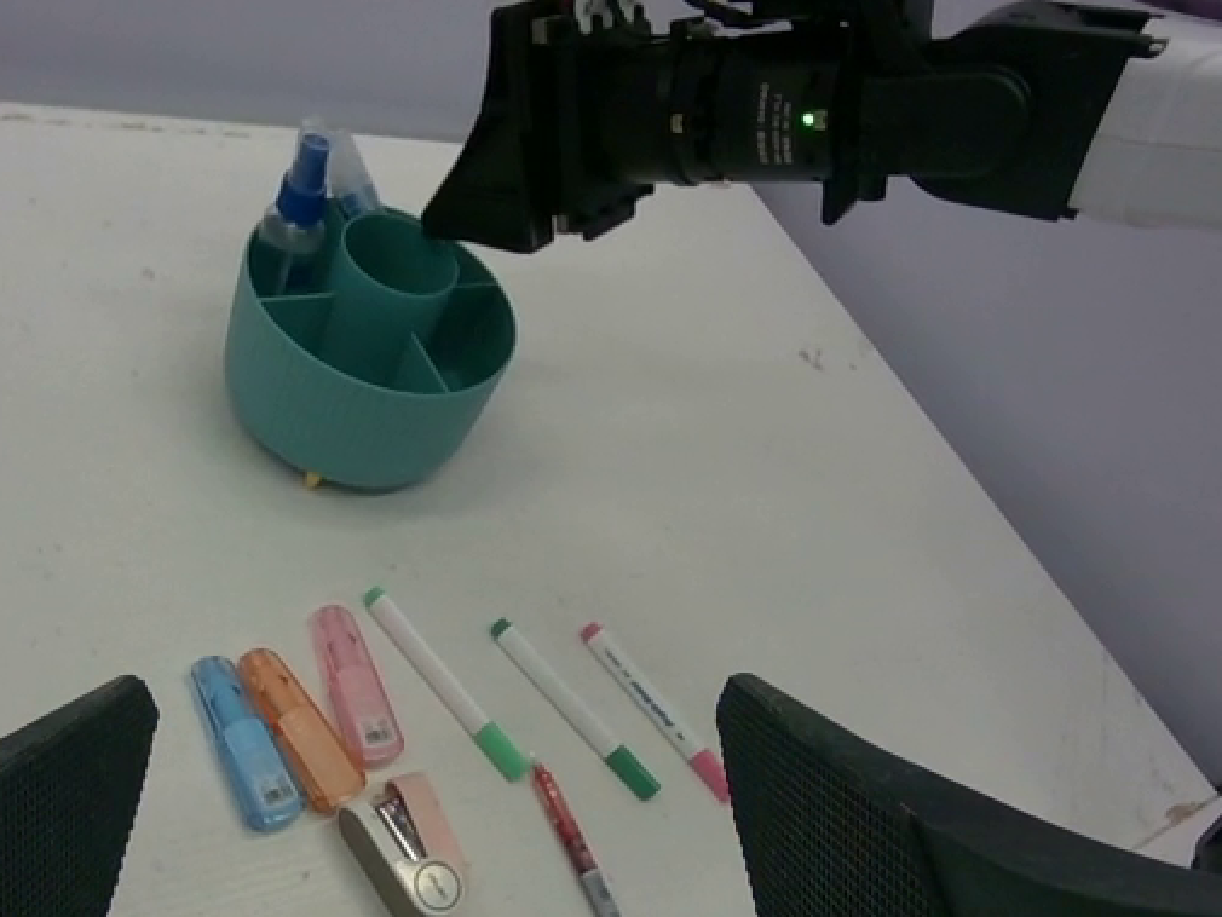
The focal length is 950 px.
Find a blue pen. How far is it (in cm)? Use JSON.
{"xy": [264, 789], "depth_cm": 40.6}
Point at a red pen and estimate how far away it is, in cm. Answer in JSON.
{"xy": [572, 838], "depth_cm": 45.8}
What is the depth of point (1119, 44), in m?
0.29
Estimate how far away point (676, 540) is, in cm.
61.2
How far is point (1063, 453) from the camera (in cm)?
77.6
